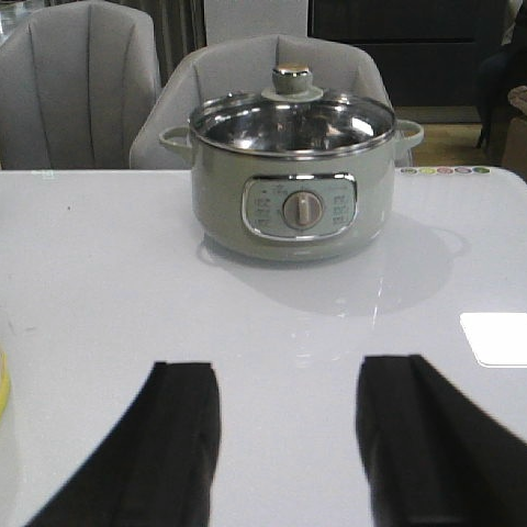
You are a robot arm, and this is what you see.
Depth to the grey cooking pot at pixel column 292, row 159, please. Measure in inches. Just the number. 21.0
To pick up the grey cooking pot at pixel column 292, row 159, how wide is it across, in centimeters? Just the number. 25.1
